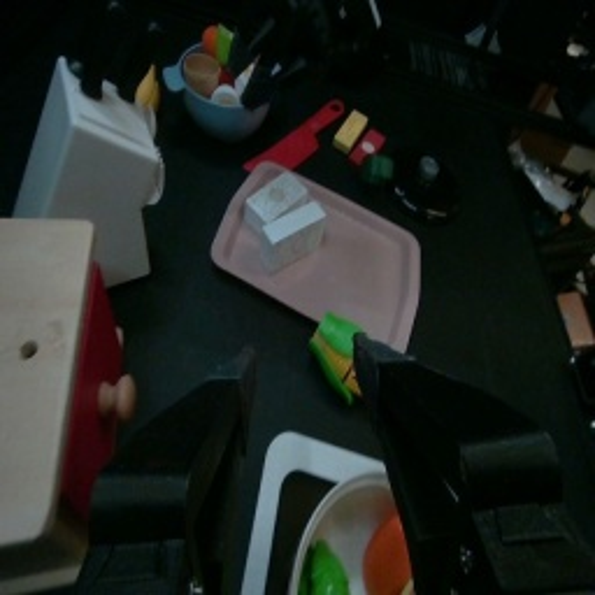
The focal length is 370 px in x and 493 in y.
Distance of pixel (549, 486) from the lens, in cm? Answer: 7.1 cm.
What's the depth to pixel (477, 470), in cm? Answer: 7.1 cm.
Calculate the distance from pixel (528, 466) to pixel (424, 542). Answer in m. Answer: 0.039 m.
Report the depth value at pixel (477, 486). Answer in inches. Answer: 2.8 in.
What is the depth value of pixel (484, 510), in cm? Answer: 7.1 cm.
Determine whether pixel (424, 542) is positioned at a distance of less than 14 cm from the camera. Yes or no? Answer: Yes.
